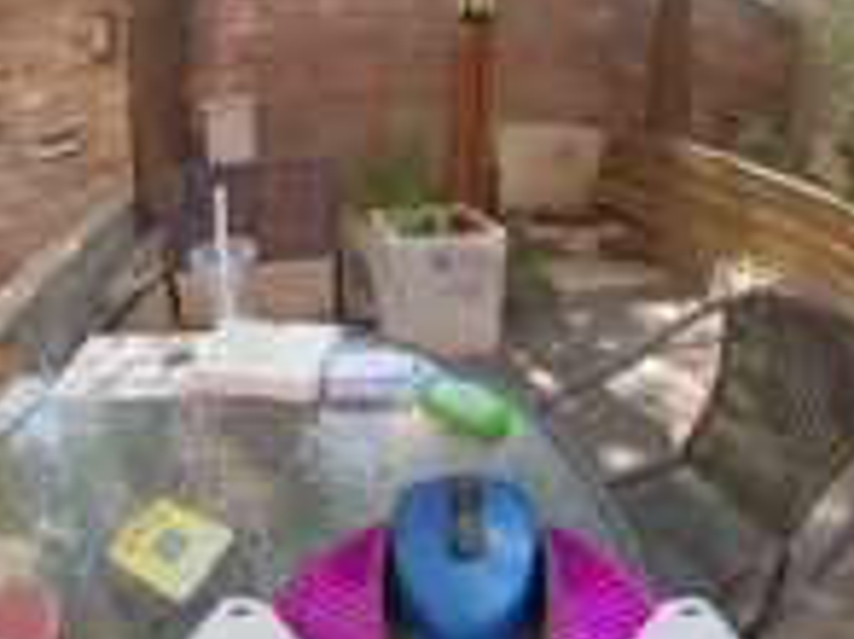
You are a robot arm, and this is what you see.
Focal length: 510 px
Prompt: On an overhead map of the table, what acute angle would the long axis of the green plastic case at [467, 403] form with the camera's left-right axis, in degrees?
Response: 19°

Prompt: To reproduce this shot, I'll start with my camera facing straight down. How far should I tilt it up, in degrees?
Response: 63°

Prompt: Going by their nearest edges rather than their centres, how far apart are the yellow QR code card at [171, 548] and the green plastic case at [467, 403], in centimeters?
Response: 23.3 centimeters

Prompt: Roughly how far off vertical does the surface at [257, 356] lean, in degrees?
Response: 88°

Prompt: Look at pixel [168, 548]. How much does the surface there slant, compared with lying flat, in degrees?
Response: 0°

